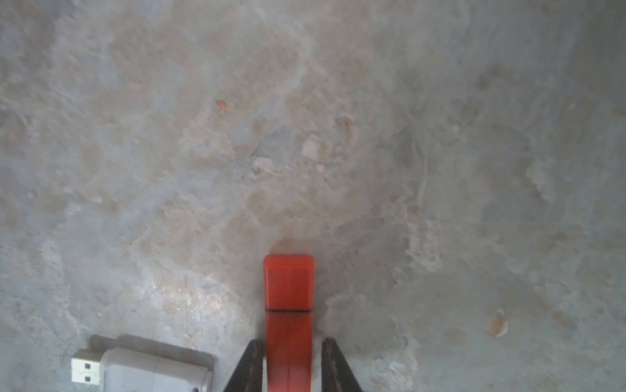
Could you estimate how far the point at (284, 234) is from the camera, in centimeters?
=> 8.7
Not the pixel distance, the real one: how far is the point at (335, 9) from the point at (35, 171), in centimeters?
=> 11.1
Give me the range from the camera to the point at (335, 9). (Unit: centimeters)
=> 7.5
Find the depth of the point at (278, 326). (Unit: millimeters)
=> 82
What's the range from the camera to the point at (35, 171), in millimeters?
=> 77
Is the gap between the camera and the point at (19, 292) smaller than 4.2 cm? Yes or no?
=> No
